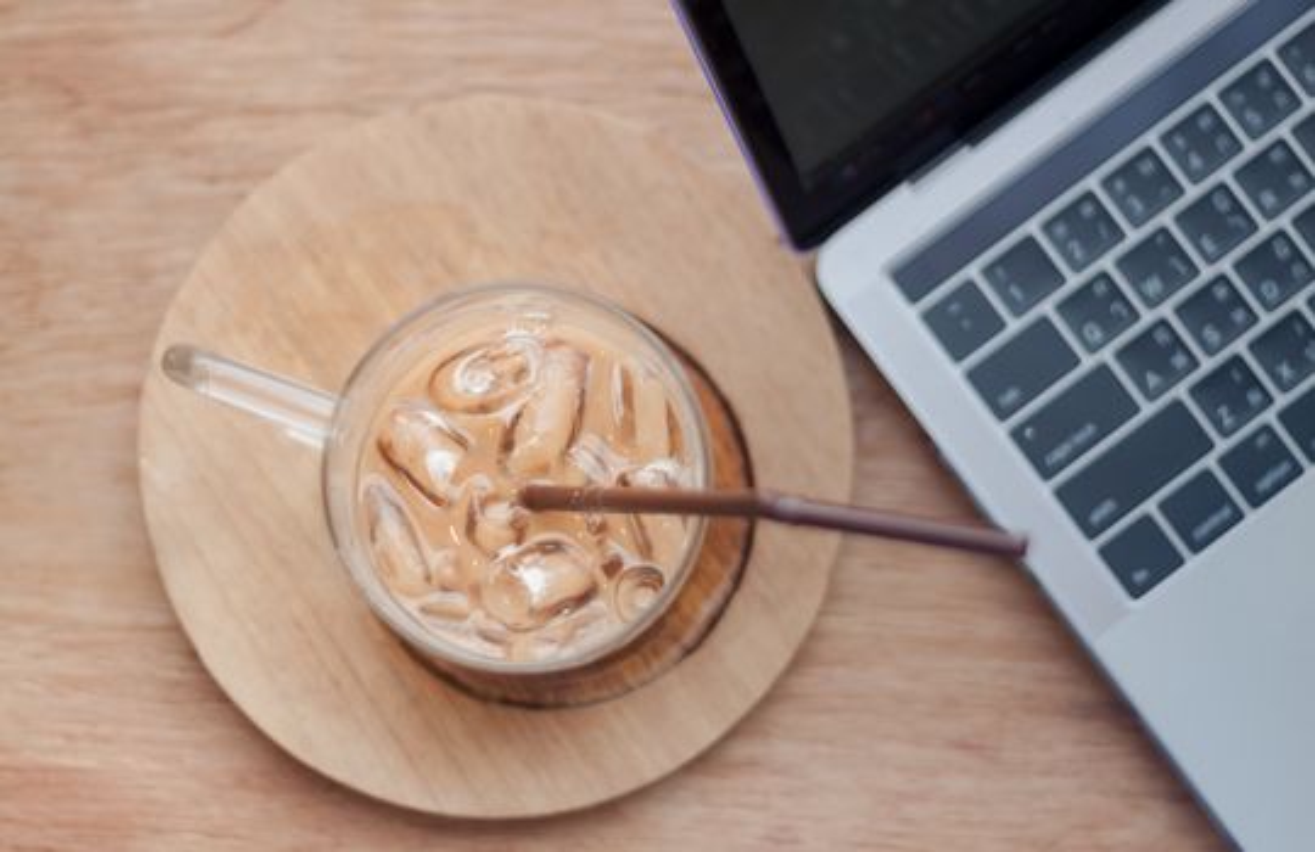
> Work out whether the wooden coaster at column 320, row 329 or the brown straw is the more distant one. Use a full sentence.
Of the wooden coaster at column 320, row 329 and the brown straw, the more remote from the camera is the wooden coaster.
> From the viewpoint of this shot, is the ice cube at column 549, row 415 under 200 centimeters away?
Yes.
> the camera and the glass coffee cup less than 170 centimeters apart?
Yes.
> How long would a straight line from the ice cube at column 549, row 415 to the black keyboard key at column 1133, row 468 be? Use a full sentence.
Between the ice cube at column 549, row 415 and the black keyboard key at column 1133, row 468, the distance is 14.5 centimeters.
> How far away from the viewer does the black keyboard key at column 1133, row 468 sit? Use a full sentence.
The black keyboard key at column 1133, row 468 is at a depth of 70.2 centimeters.
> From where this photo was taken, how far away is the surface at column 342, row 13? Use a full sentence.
Looking through the camera, the surface at column 342, row 13 is about 73.3 centimeters away.
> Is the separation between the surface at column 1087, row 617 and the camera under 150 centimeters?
Yes.
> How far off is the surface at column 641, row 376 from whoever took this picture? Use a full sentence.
Seen from the camera, the surface at column 641, row 376 lies at a depth of 70.2 centimeters.
